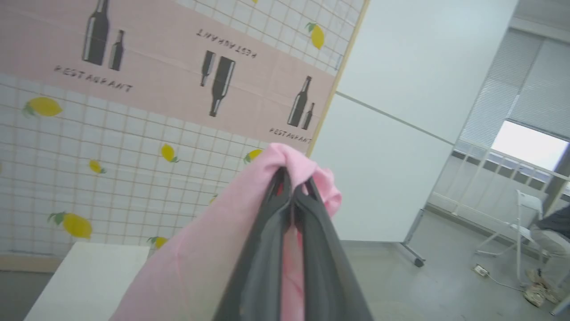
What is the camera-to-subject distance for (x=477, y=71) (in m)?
1.18

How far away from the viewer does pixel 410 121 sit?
3.498 feet

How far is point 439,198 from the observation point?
257.2cm

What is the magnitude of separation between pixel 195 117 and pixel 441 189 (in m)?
2.95

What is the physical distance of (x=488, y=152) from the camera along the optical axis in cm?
249.9

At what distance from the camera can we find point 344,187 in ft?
3.91

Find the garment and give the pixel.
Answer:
[200,267]

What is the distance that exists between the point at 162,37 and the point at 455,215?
3212 millimetres

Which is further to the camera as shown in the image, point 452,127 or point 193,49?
point 452,127

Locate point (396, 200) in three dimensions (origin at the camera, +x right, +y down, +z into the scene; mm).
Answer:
(691, 299, 1304)

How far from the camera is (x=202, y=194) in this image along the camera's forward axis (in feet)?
2.46

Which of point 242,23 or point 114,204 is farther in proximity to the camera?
point 114,204

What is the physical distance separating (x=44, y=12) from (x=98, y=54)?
0.456 ft

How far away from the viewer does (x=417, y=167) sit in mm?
1187

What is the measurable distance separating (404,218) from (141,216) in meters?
1.39

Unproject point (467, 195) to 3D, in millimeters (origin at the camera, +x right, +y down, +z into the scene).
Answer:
(2208, 532, 2513)

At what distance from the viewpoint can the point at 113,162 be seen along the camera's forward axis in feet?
2.08

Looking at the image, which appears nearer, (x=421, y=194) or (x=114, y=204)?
(x=114, y=204)
